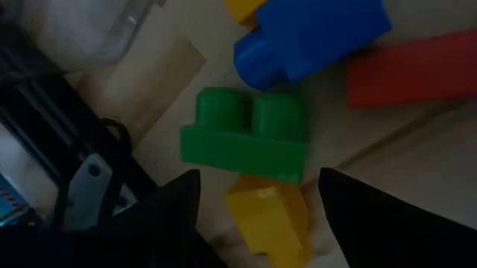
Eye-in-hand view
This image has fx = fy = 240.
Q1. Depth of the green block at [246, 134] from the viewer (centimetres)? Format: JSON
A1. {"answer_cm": 12.0}

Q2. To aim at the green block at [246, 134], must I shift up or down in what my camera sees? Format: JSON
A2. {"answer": "up"}

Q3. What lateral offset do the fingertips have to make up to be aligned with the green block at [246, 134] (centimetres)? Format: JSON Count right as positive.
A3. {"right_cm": -0.7}

